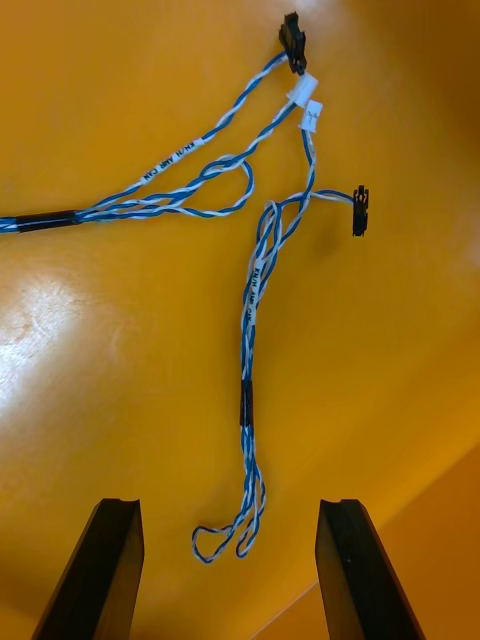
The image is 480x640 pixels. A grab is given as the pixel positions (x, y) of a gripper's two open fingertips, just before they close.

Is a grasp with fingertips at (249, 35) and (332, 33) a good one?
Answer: Yes

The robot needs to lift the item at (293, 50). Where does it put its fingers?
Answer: [[256, 56], [338, 44]]

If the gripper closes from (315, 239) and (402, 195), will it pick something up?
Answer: Yes

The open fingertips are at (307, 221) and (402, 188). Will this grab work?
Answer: Yes

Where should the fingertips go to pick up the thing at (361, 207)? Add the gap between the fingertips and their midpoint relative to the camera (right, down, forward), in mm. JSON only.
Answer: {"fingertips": [[312, 204], [396, 212]], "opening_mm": 29, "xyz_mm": [41, -37, 132]}

